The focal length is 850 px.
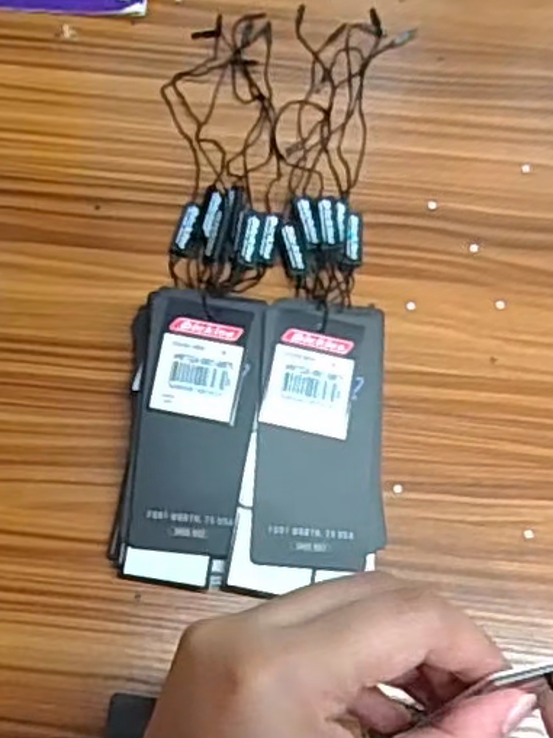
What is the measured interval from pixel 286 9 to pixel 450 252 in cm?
15.8

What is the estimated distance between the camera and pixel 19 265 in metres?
0.401

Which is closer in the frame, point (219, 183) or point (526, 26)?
point (219, 183)

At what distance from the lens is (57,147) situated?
43.1 centimetres

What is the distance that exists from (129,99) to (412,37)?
0.149 metres

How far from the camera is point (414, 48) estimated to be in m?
0.471

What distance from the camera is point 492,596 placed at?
361mm

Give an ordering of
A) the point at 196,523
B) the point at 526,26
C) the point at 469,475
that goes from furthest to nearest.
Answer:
the point at 526,26, the point at 469,475, the point at 196,523

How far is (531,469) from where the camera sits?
15.22 inches

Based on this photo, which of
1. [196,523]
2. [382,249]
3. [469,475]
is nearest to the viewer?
[196,523]

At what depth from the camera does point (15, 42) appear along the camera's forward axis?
1.482ft

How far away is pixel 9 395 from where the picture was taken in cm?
37.4

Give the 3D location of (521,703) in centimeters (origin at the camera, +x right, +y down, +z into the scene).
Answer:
(6.2, 8.5, 21.4)

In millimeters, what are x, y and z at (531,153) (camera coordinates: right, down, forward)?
(123, -103, 454)

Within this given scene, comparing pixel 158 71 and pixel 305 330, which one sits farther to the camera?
pixel 158 71

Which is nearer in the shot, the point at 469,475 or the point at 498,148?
the point at 469,475

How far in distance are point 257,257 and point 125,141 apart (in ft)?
0.303

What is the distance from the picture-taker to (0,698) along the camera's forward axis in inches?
12.58

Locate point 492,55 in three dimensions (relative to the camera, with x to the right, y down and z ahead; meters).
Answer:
(0.108, -0.156, 0.477)

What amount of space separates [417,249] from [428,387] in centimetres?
7.0

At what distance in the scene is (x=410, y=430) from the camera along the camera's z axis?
38.6cm

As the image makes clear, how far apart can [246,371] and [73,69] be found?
0.645 feet

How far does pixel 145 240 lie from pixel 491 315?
165 mm
